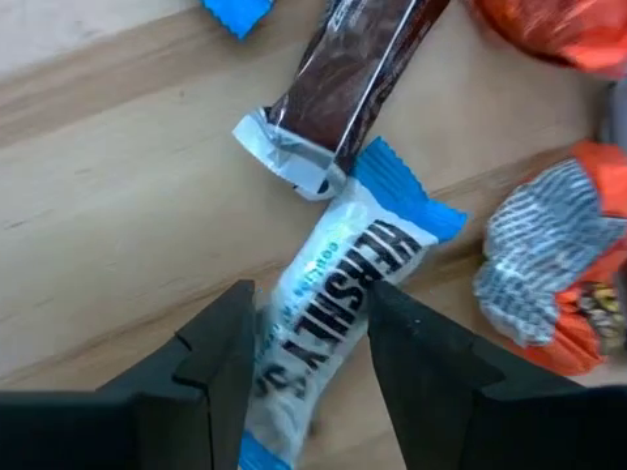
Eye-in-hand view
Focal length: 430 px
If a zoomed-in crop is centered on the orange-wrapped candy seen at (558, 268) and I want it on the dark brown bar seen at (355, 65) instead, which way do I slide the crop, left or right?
left
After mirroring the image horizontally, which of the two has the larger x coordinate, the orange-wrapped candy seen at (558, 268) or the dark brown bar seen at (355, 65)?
the dark brown bar
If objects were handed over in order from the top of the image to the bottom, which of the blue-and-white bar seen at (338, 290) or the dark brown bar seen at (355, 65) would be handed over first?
the dark brown bar
